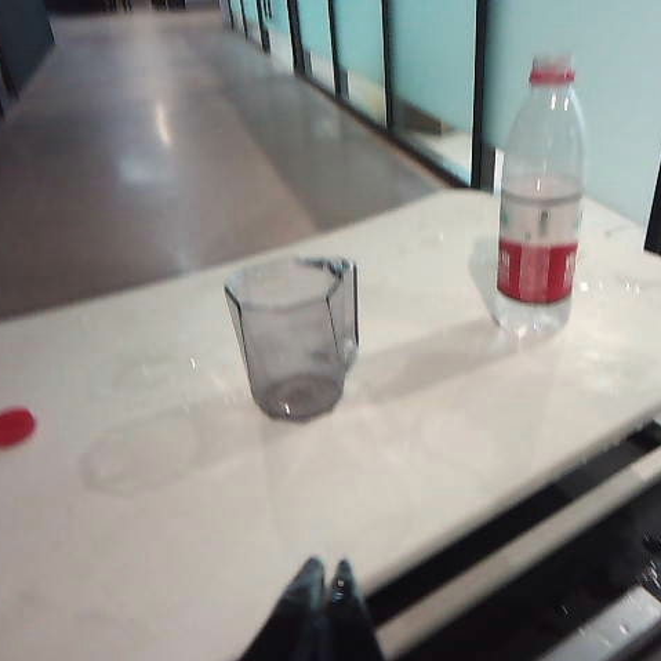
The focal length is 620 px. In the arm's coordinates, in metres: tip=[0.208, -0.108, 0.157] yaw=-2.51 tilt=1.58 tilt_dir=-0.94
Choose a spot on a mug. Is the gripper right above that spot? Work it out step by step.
Mug: at (296, 336)
Going straight down, the gripper lands: below the image
Offset right in the image ≈ -0.064 m
Offset up in the image ≈ 0.297 m
Image right, in the arm's axes = (cos(yaw), sin(yaw)) = (cos(-2.51), sin(-2.51)) = (-0.807, -0.590)
Image up, in the arm's axes = (-sin(yaw), cos(yaw)) = (0.590, -0.807)
Move = offset right * image right + offset up * image up = -0.064 * (-0.807, -0.590) + 0.297 * (0.590, -0.807) = (0.227, -0.202) m
New position = tip + move = (0.208, -0.108) + (0.227, -0.202) = (0.435, -0.310) m
Distance to move = sqrt(0.227^2 + (-0.202)^2) = 0.304 m
Lined up (within 0.02 m)? 0.304 >= 0.02, so no
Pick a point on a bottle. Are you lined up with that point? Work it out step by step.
Bottle: at (541, 200)
Going straight down, the gripper lands: below the image
Offset right in the image ≈ 0.117 m
Offset up in the image ≈ 0.404 m
Image right, in the arm's axes = (cos(yaw), sin(yaw)) = (cos(-2.51), sin(-2.51)) = (-0.807, -0.590)
Image up, in the arm's axes = (-sin(yaw), cos(yaw)) = (0.590, -0.807)
Move = offset right * image right + offset up * image up = 0.117 * (-0.807, -0.590) + 0.404 * (0.590, -0.807) = (0.144, -0.395) m
New position = tip + move = (0.208, -0.108) + (0.144, -0.395) = (0.352, -0.503) m
Distance to move = sqrt(0.144^2 + (-0.395)^2) = 0.420 m
Lined up (within 0.02 m)? 0.420 >= 0.02, so no
